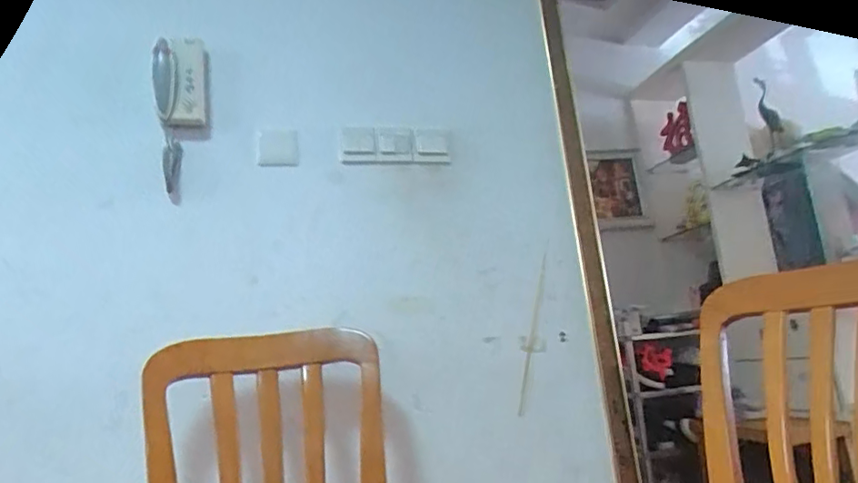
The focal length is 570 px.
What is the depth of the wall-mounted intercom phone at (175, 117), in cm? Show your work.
Opposite edges: (174, 38), (178, 203)
Actual size across the line of sight: about 37.7 cm
Size in the image = sqrt((178 - 174)^2 + (203 - 38)^2) = 165 px
Depth = focal length * actual size / size in the image = 570 * 37.7 / 165 = 130.2 cm
